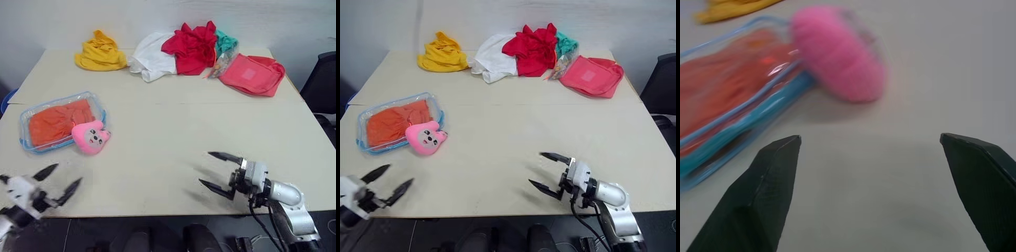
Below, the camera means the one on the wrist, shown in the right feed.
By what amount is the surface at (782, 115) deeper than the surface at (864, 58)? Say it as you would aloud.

Three centimetres.

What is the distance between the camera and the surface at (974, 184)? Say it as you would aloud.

Seven centimetres.

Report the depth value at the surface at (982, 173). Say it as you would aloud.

Seven centimetres.

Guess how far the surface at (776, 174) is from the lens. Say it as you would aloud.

Seven centimetres.

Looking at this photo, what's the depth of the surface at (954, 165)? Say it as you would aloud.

Nine centimetres.

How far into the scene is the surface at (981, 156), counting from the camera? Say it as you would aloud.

Seven centimetres.

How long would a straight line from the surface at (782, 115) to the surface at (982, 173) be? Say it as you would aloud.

Sixteen centimetres.

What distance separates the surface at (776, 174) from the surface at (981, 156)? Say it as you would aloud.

Seven centimetres.

